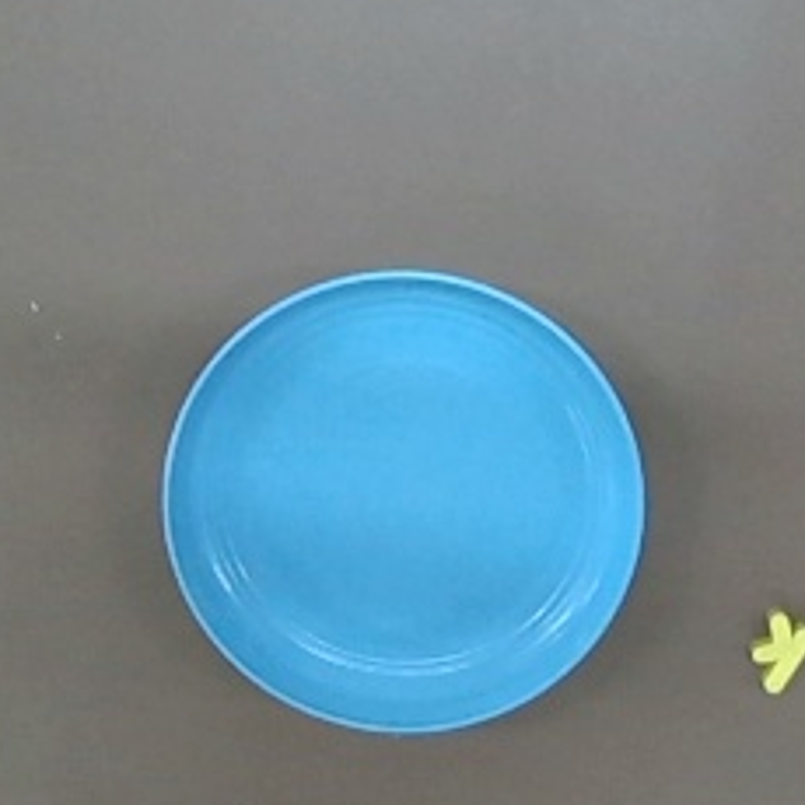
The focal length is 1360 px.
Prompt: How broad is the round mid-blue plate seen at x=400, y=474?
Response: Approximately 19.6 centimeters.

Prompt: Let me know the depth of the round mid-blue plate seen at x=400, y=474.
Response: That's 57.5 centimeters.

